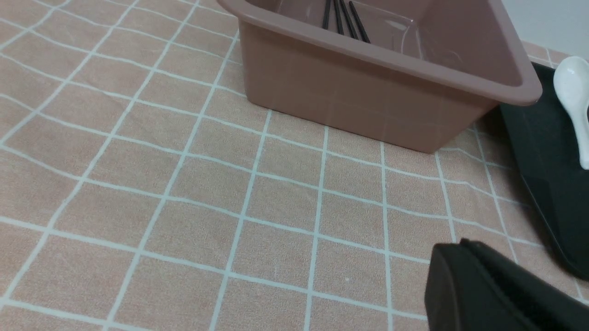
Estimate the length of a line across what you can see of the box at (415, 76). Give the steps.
Actual size ≈ 20.2 cm
Edge pixels: (244, 76), (536, 76)
Size in the image = 536 - 244 = 292 px
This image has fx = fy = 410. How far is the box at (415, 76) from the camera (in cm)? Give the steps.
Depth = focal length · actual size / size in the image = 410 · 20.2 / 292 = 28.4 cm
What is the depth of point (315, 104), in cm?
30.7
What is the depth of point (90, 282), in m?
0.202
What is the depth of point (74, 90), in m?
0.284
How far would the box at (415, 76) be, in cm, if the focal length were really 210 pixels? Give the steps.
Depth = focal length · actual size / size in the image = 210 · 20.2 / 292 = 14.5 cm
